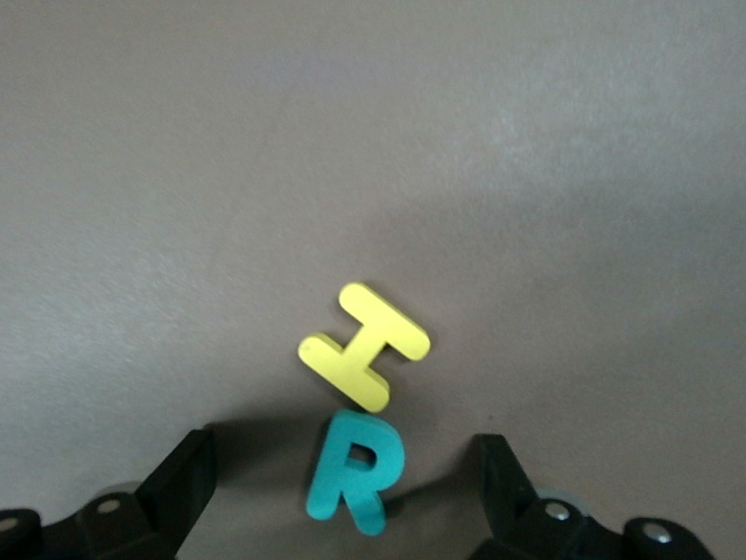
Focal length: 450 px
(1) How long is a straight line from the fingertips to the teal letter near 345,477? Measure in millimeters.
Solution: 27 millimeters.
